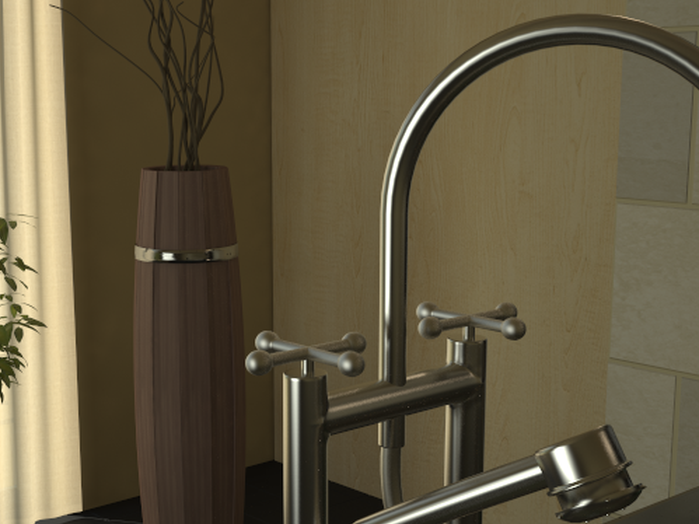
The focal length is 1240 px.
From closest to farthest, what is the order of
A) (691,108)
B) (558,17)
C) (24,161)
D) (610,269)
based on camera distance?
(558,17)
(691,108)
(610,269)
(24,161)

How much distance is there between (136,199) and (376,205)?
641mm

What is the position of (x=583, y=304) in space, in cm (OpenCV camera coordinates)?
(53, 10, 288)

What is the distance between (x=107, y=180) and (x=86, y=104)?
0.67 feet

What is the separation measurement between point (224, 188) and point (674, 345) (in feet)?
3.04

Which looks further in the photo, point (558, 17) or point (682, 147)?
point (682, 147)

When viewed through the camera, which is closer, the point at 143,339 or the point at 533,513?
the point at 143,339

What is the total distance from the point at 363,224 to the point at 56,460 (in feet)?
3.38

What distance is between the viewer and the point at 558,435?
2.97 m

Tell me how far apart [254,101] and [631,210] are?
1466 millimetres

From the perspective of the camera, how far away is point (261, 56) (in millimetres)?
3557

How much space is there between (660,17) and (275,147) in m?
1.52

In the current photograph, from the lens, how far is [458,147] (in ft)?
10.2

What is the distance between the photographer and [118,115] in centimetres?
325

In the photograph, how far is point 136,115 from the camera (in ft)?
10.8

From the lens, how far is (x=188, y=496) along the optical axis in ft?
8.40

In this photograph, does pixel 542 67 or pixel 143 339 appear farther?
pixel 542 67

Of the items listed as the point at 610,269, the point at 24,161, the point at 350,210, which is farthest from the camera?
the point at 350,210

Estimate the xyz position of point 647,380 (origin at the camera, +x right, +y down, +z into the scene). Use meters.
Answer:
(0.56, 0.22, 2.39)

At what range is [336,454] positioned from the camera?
3549 mm

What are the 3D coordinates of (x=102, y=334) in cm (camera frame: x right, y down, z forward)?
(-66, 19, 328)

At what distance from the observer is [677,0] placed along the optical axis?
2270 millimetres

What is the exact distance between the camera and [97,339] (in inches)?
129
